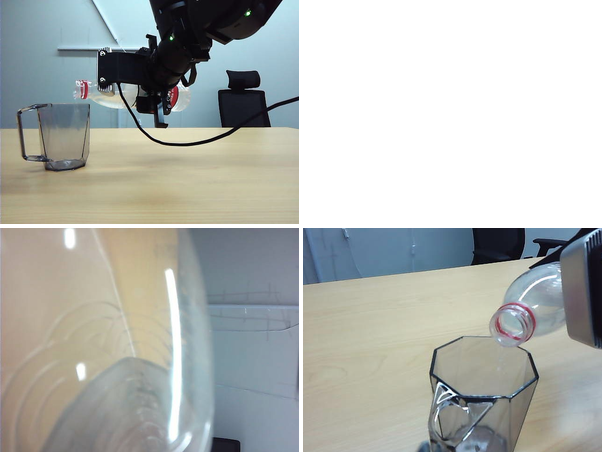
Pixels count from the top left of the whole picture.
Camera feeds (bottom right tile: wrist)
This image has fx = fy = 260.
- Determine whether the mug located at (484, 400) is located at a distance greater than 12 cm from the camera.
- Yes
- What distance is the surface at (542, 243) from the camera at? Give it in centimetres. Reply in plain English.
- 172.2 cm or so.
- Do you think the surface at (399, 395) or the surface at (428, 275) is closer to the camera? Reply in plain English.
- It's the surface at (399, 395).
